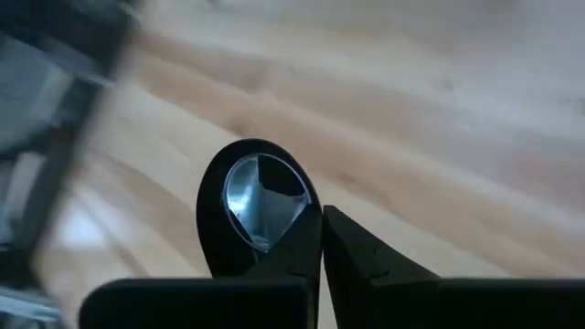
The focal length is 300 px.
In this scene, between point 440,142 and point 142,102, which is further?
point 142,102

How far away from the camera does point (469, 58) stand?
0.202 m

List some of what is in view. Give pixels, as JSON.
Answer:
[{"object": "teardrop-shaped plate", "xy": [254, 201]}]

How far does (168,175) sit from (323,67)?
0.210m

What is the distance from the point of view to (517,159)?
17.8cm

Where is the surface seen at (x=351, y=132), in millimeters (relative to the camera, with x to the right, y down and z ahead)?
(45, -27, 236)

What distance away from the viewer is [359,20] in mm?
251

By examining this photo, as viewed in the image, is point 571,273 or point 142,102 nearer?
point 571,273

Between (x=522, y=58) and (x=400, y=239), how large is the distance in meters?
0.139

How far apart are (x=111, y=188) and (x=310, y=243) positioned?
15.84 inches

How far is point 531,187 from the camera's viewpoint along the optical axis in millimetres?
172

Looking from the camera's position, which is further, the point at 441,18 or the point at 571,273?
the point at 441,18

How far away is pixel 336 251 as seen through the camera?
81 mm

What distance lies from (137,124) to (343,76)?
285 millimetres

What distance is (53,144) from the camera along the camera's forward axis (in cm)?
43.9

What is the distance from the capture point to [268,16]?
0.306 m

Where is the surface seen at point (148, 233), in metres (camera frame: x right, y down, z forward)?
(-0.166, 0.077, 0.338)

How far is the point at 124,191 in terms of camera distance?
378 mm
